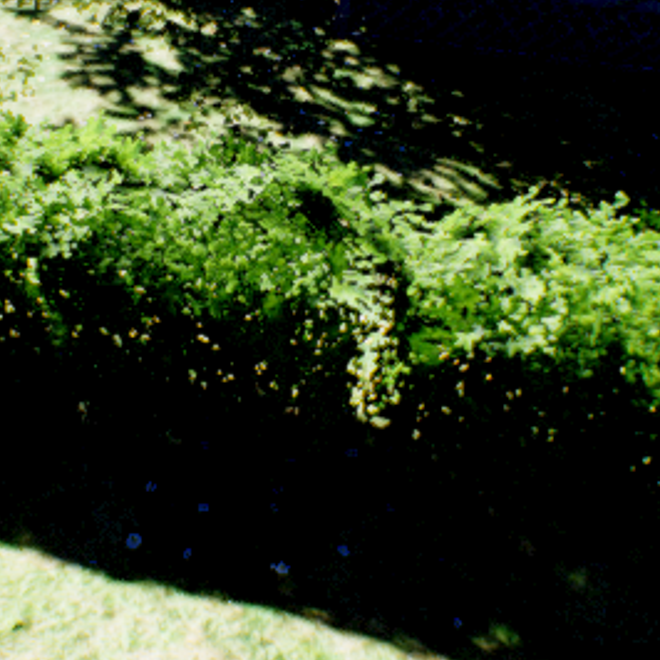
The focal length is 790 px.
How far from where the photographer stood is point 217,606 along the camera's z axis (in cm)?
434

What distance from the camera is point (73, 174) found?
4.51 meters

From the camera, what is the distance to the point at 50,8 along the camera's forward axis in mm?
10632

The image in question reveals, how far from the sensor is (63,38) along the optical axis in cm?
990

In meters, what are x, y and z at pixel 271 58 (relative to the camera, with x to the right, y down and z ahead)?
(-0.81, -3.72, 10.27)

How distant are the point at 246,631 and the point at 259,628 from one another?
80 millimetres

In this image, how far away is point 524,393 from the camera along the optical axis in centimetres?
444

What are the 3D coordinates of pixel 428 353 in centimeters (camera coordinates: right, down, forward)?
(48, 8, 425)

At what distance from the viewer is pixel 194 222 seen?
4.04 m

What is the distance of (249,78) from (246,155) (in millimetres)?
5475

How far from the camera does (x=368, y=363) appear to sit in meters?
6.18

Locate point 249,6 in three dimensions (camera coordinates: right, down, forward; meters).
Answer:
(-1.28, -5.11, 11.70)

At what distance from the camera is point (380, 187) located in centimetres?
813

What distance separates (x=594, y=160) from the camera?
30.3 ft
